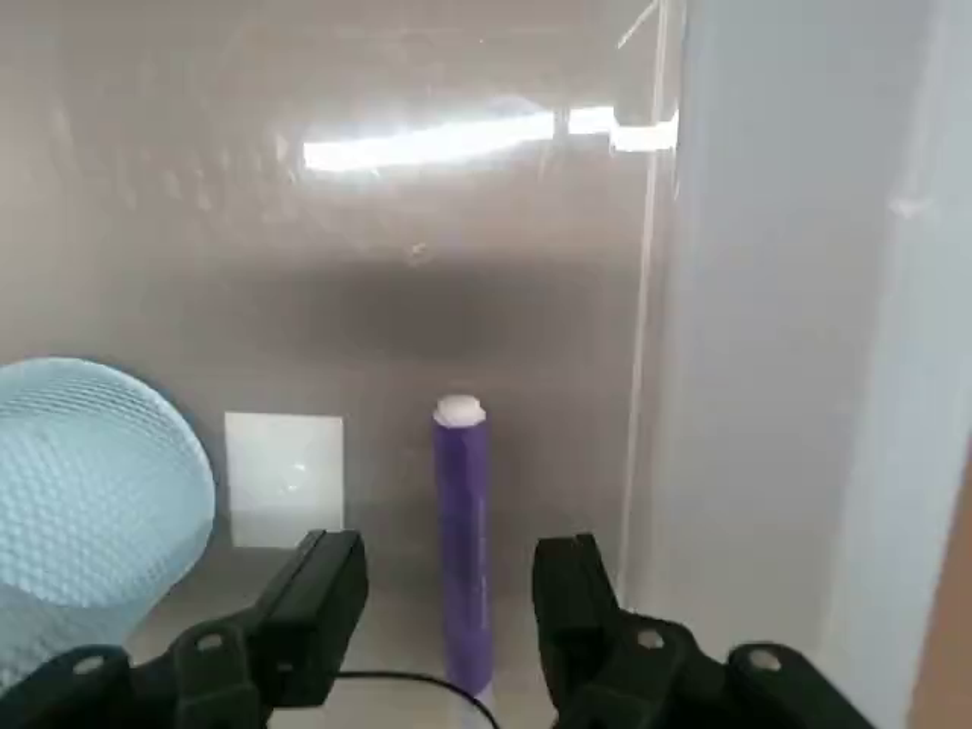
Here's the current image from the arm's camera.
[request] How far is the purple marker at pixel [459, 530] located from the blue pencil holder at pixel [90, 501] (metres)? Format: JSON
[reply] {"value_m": 0.098}
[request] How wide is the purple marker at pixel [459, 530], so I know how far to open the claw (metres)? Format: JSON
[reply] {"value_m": 0.015}
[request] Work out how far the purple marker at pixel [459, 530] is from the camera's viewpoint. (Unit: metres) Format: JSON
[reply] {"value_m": 0.183}
